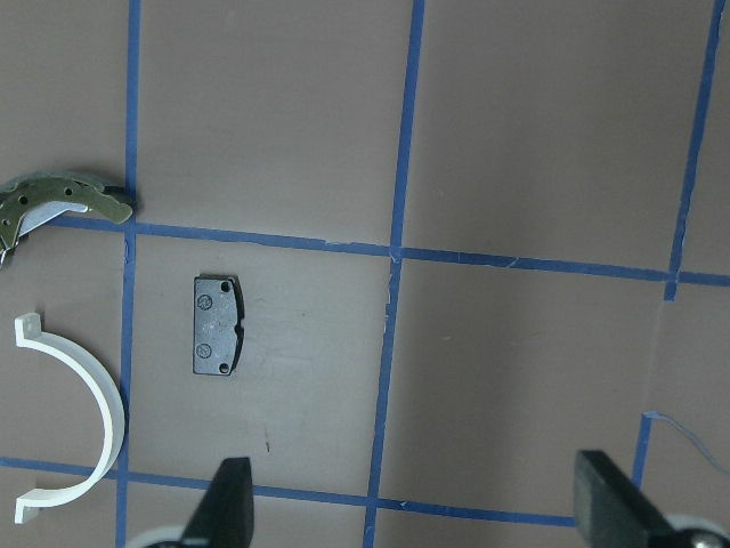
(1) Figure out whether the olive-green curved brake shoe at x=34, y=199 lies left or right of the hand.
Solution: Left
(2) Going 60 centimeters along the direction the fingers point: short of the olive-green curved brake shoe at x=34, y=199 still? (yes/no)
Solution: No
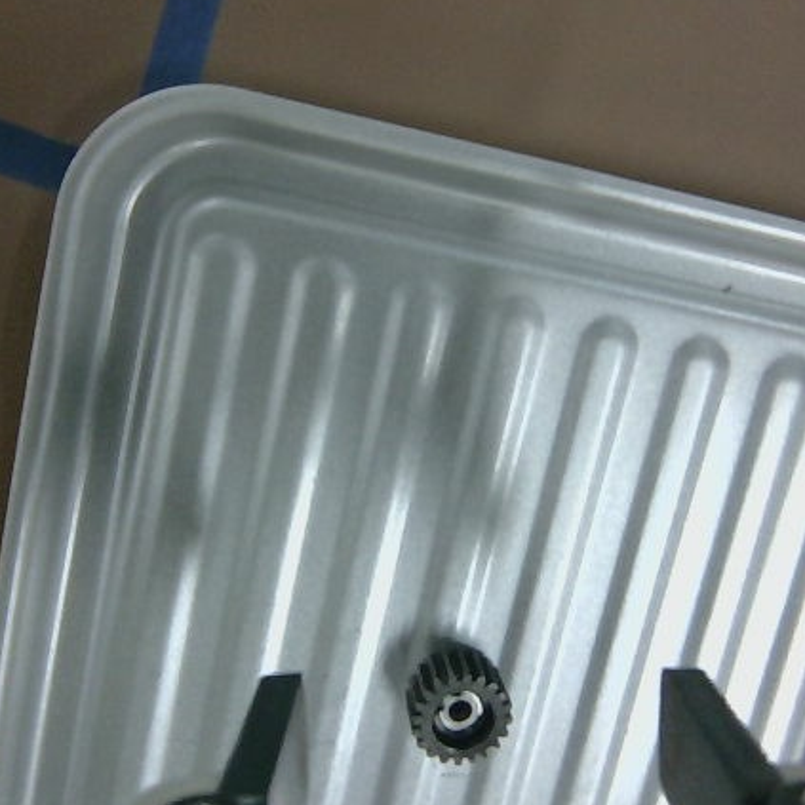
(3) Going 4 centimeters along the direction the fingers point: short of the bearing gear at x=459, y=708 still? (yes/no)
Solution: No
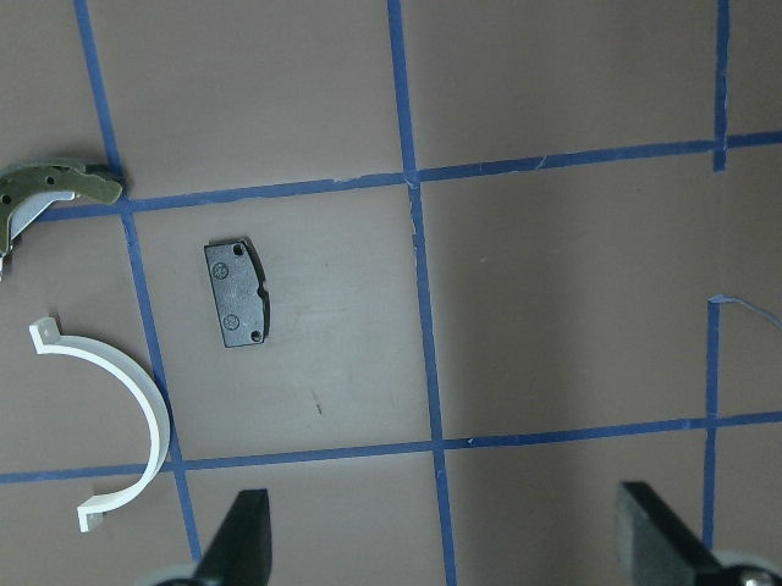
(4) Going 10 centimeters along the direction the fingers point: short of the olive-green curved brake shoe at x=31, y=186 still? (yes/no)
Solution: Yes
